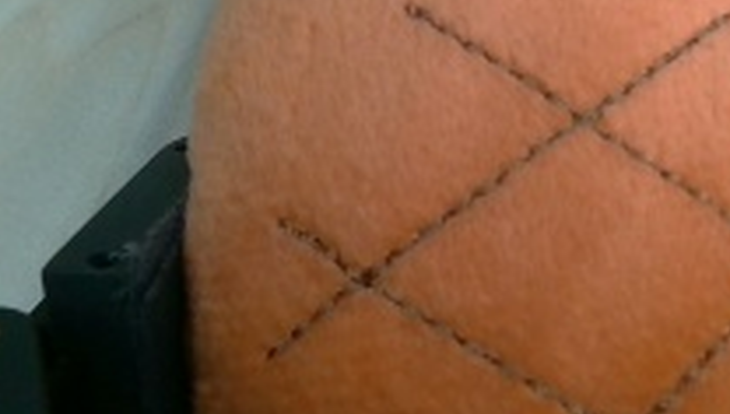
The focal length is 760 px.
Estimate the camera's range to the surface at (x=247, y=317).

roughly 6.9 centimeters

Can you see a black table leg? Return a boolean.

false

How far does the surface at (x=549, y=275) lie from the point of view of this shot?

roughly 6.1 centimeters

